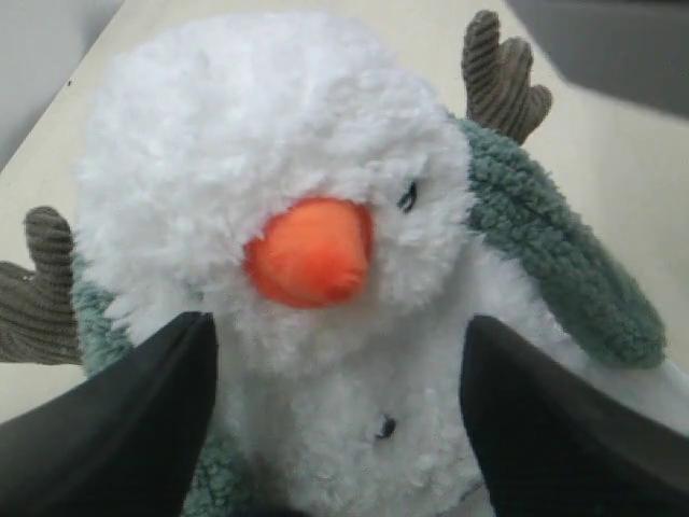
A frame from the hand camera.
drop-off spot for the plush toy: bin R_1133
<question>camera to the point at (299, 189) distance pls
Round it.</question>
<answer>11 centimetres</answer>
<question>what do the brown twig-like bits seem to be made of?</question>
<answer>they look like ribbed, corduroy-style fabric.</answer>
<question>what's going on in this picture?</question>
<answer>a fluffy white snowman plush with an orange nose and a green scarf lies on a pale surface, with dark gripper fingers in front of it.</answer>
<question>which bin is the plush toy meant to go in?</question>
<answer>bin R_1133</answer>
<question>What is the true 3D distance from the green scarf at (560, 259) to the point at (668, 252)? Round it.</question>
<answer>13 centimetres</answer>
